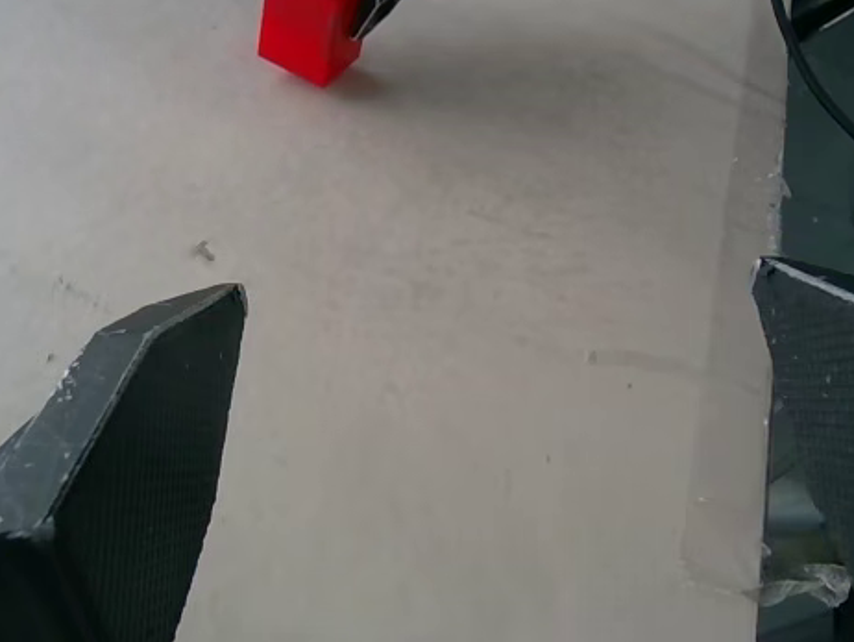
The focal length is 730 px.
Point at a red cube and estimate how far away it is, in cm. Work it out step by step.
Location: (313, 13)
Edge pixels: (263, 8), (357, 18)
Apparent span = sqrt((357 - 263)^2 + (18 - 8)^2) = 95 px
Real span ≈ 3.3 cm
Distance = focal length * real span / apparent span = 730 * 3.3 / 95 = 25.4 cm
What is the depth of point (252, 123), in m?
0.26
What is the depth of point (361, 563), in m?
0.16
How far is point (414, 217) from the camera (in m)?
0.23
